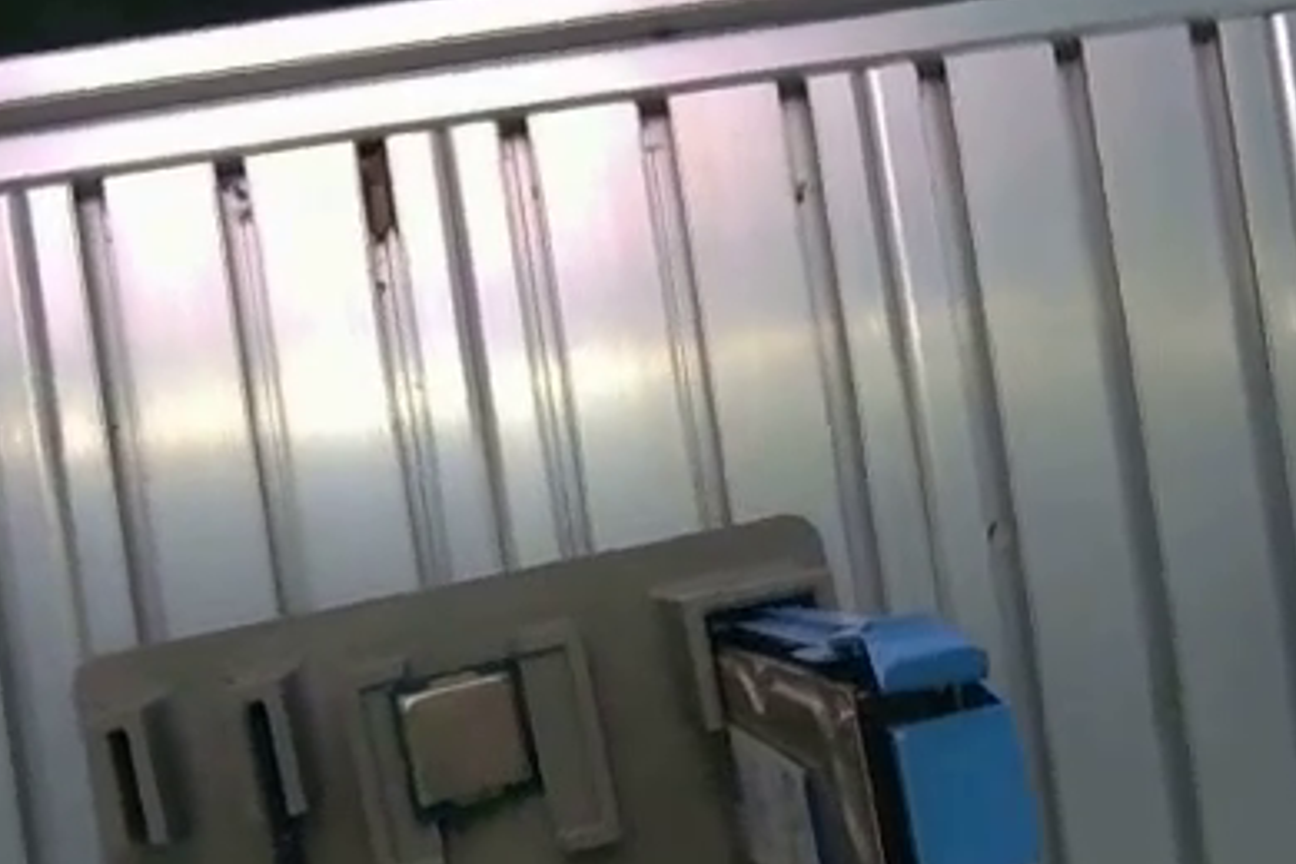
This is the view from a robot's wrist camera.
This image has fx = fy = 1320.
The processor chip at (456, 739) is roughly 1.2 in across.
